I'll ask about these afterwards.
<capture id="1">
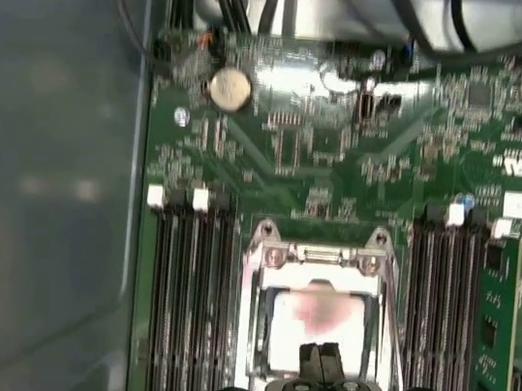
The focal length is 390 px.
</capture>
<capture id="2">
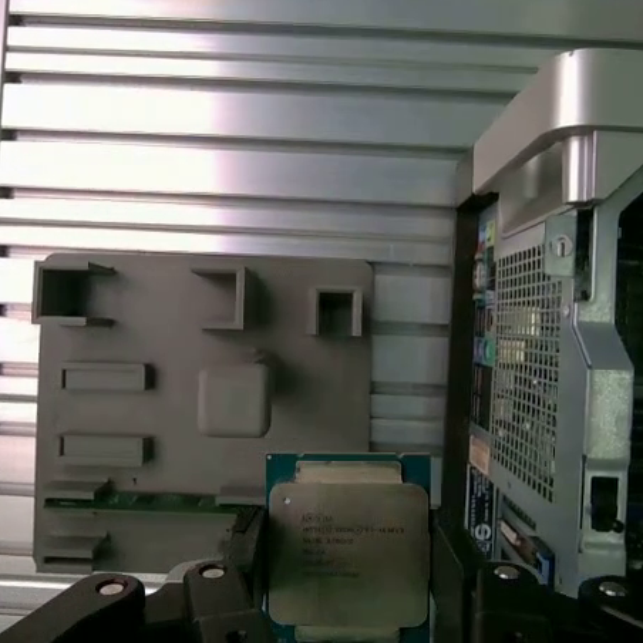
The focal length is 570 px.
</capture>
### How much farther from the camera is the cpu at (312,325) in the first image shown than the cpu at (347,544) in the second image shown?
3.2cm

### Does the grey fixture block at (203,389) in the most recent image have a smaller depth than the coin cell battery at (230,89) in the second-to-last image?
no

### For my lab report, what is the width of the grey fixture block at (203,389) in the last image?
2.9cm

